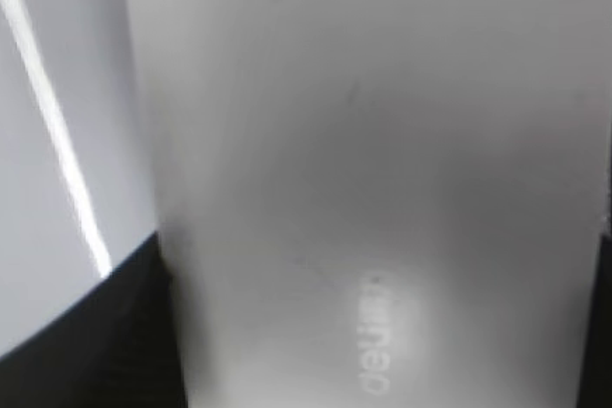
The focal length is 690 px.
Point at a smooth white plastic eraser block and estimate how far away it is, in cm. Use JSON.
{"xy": [376, 143], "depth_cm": 9.0}
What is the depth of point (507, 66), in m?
0.087
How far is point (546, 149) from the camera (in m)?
0.091
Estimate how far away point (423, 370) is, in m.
0.103
